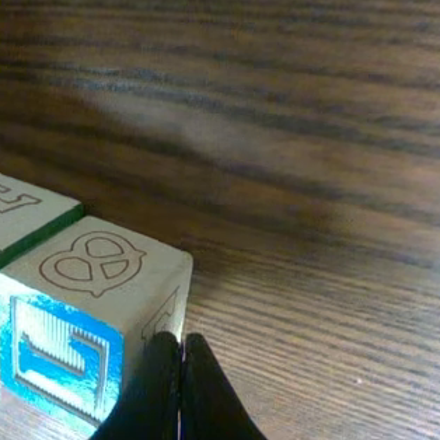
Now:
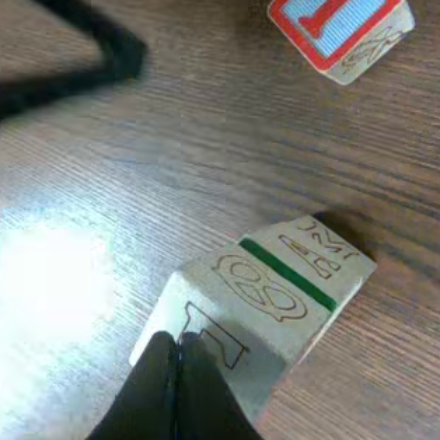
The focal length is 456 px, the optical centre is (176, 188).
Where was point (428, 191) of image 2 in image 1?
[12, 46]
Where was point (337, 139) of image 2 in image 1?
out of view
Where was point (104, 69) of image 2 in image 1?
moved
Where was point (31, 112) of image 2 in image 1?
moved
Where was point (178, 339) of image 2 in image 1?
on the gripper
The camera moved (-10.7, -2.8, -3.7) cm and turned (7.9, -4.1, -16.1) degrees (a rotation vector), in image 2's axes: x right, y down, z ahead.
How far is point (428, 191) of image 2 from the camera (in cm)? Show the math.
Match in image 1: (12, 46)
Lens distortion: small
Without the rotation = (12, 46) rotated by (-7.9, 4.1, 16.1) degrees = (87, 81)
Shift in x = 87 - 428 = -341 px
Pixels from centre = 87 - 176 = -89 px
Depth = (focal length * move right - pixels from centre * move ahead) / shift = (456 * (-10.7) - (-89) * (-3.7)) / (-341) = (-4879.2 - 329.3) / (-341) = -5208.5 / (-341) = 15.3 cm
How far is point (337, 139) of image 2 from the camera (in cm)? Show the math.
Match in image 1: out of view, so can't triangulate
Depth by eye ≈ 16.7 cm
